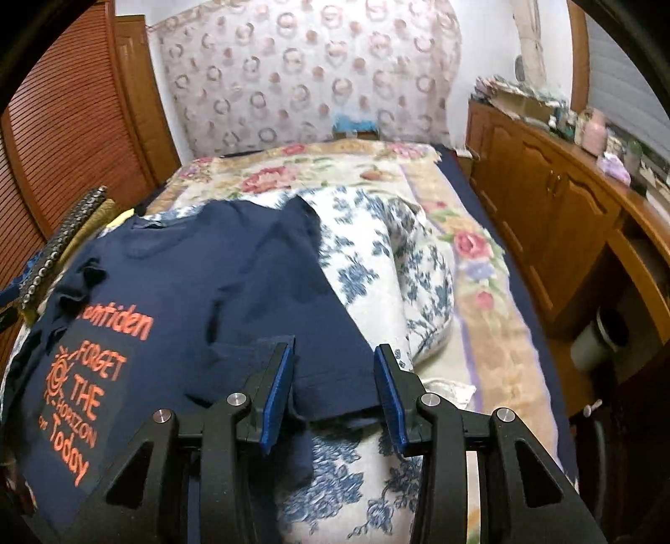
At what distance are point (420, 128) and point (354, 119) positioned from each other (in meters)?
0.488

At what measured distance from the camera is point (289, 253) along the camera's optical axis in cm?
19.3

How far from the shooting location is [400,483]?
99 millimetres

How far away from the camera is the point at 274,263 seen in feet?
0.624

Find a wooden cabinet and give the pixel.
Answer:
(557, 218)

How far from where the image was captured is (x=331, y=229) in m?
0.241

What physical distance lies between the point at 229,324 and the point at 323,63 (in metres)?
1.962

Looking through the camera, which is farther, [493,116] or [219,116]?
[219,116]

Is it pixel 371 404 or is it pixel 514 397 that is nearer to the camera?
pixel 371 404

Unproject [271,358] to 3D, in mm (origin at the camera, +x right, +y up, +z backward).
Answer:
(-24, -29, -99)

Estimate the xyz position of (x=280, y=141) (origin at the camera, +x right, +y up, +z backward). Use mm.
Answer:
(-411, 1128, -1787)

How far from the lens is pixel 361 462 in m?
0.108

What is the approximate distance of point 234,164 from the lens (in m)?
1.188

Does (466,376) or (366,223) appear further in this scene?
(466,376)

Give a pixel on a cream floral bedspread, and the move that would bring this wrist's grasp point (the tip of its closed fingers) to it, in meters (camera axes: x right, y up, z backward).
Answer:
(482, 318), offset (0.290, -0.028, -0.321)

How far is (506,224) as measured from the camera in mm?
1251

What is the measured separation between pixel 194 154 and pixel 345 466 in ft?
8.195

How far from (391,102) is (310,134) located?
0.663 meters

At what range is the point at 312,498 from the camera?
0.316 ft
